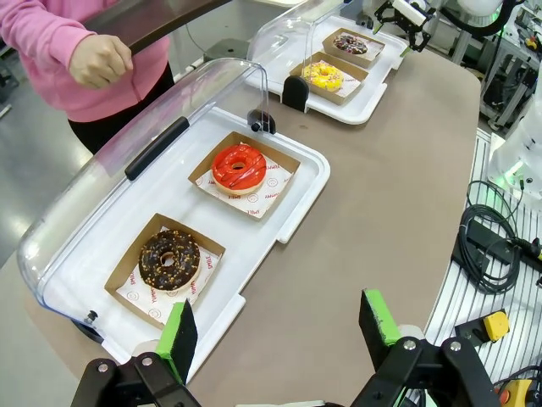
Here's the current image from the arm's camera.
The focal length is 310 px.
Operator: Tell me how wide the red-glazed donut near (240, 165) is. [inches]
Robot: 3.5 inches
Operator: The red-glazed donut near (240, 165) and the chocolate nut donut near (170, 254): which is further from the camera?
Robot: the red-glazed donut
